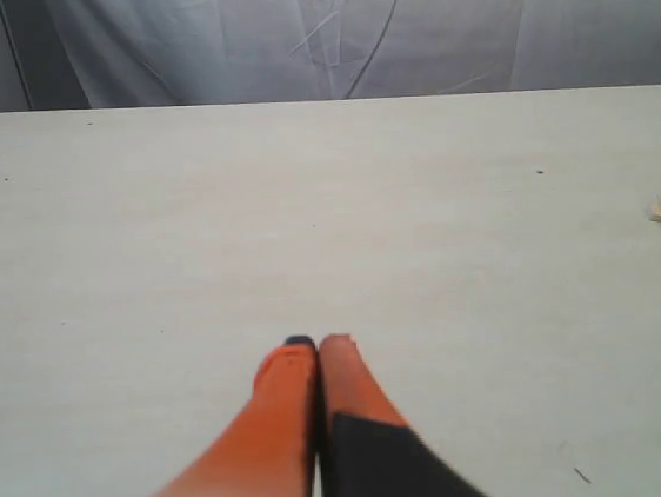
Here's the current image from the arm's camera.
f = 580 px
What's the camera depth reading for point (x=627, y=6)? Reply in plain English. The camera is 77 centimeters from point (x=627, y=6).
Q: distance between point (x=627, y=6) and point (x=12, y=465)? Reply in plain English. Best guess: 84 centimeters.
Can you estimate how far point (x=206, y=322) is from point (x=212, y=92)? Reply in plain English. 54 centimeters or so.
How far does point (x=523, y=118) lie from the point of view of this shot? Reply in plain English. Looks like 64 centimeters.
Of point (x=12, y=465) and point (x=214, y=263), which one is farther from the camera? Reply in plain English. It's point (x=214, y=263).
